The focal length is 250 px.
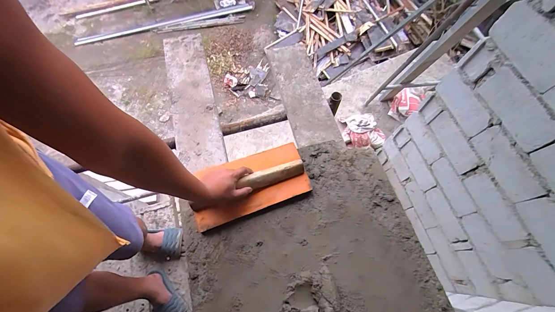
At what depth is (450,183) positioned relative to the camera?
1.733 meters

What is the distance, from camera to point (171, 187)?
0.480 metres

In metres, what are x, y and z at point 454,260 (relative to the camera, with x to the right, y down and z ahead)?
(1.344, 0.791, 1.888)

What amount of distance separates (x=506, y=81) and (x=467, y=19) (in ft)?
1.793

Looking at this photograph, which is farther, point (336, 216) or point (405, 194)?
point (405, 194)

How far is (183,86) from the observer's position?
2.957ft

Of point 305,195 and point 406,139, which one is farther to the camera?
point 406,139

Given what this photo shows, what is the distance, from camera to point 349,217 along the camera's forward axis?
699 millimetres

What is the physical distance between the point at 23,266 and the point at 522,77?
67.20 inches

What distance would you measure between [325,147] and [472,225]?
1550 millimetres

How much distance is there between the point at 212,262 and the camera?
644 mm

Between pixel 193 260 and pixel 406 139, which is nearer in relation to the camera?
pixel 193 260

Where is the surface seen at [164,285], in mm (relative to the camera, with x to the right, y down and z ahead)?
(-459, 528, 1013)

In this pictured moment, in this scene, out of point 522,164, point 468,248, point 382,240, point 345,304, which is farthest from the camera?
point 468,248

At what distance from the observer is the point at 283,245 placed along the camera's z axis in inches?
26.09

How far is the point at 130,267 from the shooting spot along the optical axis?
1072 mm

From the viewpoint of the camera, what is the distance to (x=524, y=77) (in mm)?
1143

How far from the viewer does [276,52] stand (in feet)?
3.234

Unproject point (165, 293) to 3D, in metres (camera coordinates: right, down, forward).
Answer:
(-0.439, 0.539, 0.977)

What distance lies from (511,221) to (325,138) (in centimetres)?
135.1

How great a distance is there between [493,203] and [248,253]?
1.569 m

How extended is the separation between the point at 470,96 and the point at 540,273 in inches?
39.82

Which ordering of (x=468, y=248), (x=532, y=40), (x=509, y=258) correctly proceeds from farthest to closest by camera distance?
(x=468, y=248)
(x=509, y=258)
(x=532, y=40)
